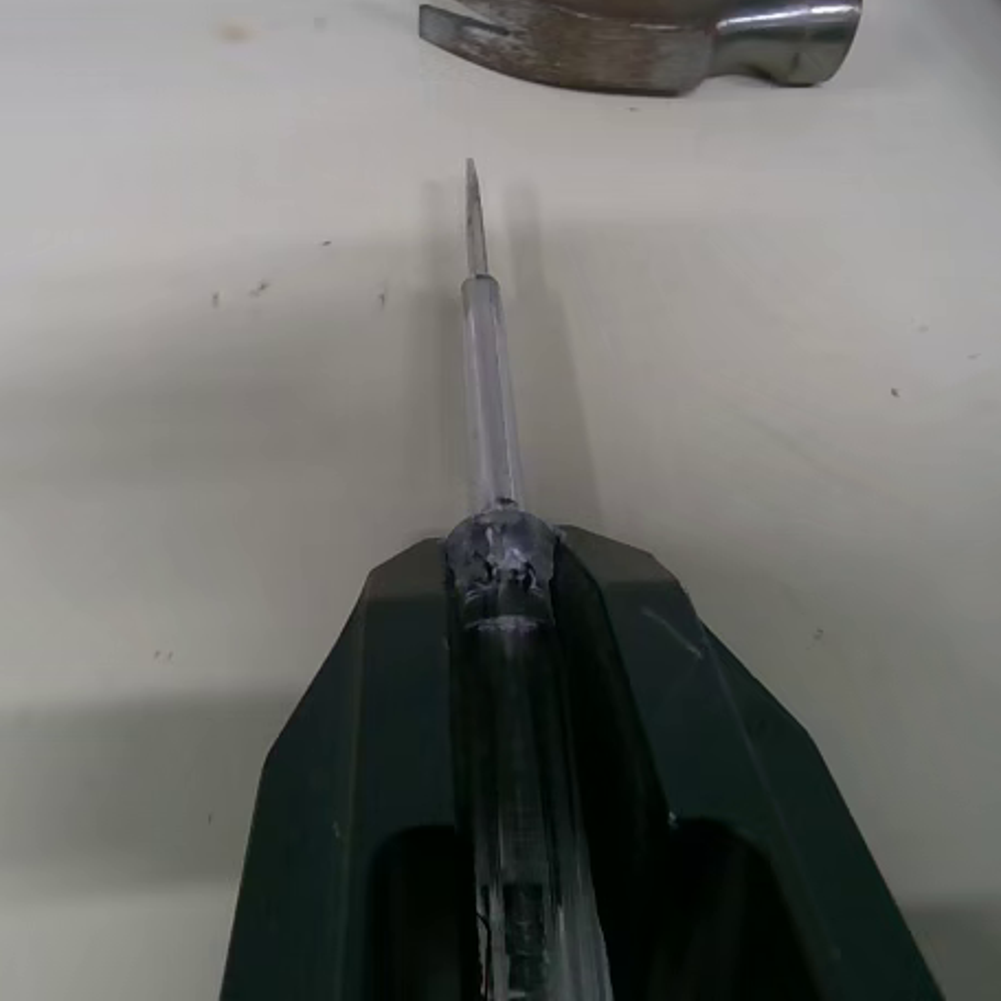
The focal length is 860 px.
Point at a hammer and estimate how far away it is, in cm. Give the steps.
Position in the image: (642, 23)
Opposite edges: (420, 20), (857, 20)
Apparent size = 857 - 420 = 437 px
True size ≈ 7.2 cm
Depth = focal length × true size / apparent size = 860 × 7.2 / 437 = 14.2 cm
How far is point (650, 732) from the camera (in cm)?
6.3
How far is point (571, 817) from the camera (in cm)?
7.8
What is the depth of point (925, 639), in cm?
9.5
